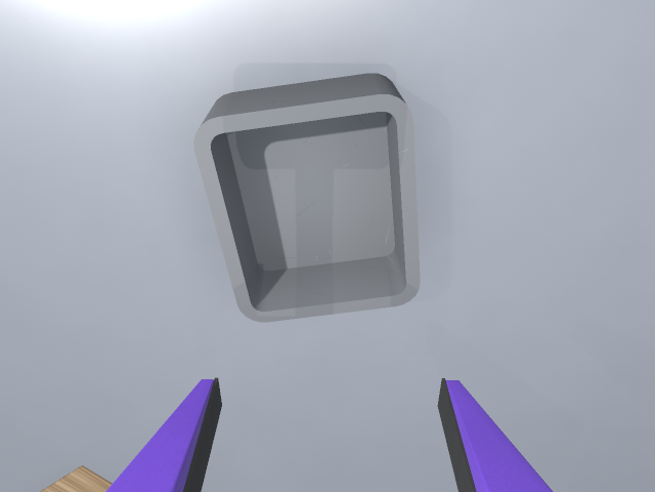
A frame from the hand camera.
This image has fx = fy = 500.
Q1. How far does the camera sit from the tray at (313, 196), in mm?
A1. 249 millimetres

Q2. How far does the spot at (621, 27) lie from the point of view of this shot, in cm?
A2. 22 centimetres

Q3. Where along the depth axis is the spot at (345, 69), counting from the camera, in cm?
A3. 22 centimetres

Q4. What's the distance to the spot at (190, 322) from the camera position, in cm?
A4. 29 centimetres

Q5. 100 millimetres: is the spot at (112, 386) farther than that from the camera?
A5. yes

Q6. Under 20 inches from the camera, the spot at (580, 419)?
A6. yes

